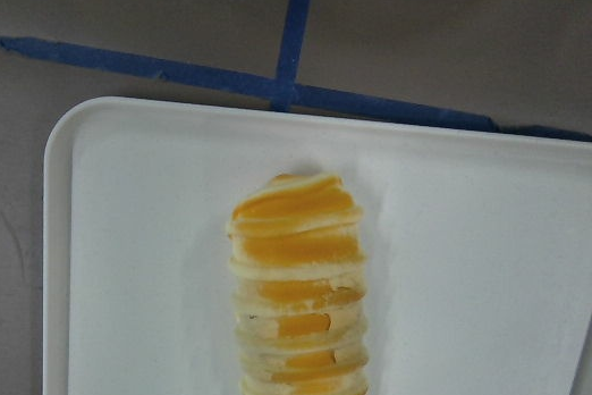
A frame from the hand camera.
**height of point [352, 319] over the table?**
3.4 cm

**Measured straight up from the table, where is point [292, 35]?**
0.0 cm

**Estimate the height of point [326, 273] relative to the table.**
4.0 cm

